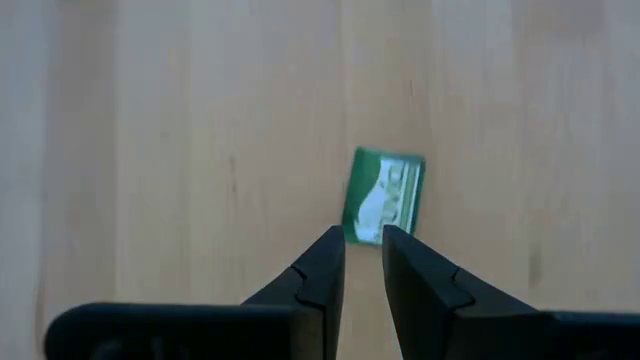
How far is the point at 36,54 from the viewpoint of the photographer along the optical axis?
0.202 m

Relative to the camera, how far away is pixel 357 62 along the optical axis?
18.5 centimetres

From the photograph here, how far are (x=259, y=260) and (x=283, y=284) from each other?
12.1 centimetres

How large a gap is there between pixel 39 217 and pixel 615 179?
1.070 ft

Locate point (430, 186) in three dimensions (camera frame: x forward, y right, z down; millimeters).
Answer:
(176, 59, 2)

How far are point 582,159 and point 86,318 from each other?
21.5 cm

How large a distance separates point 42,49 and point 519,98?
0.287 m

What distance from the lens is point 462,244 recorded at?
0.567 ft

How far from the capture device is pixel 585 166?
0.560 feet

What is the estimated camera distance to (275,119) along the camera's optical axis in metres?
0.186

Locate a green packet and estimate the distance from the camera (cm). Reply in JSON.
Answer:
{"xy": [383, 196], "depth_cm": 17.6}

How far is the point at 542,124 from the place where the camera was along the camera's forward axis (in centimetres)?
17.4

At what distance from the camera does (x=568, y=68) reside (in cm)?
17.5

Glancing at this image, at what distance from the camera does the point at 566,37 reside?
0.176 metres

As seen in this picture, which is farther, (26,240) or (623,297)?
(26,240)

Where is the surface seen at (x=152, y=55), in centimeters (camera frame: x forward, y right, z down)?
(19.5, -10.4, -7.8)

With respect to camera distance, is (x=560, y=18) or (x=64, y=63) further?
(x=64, y=63)
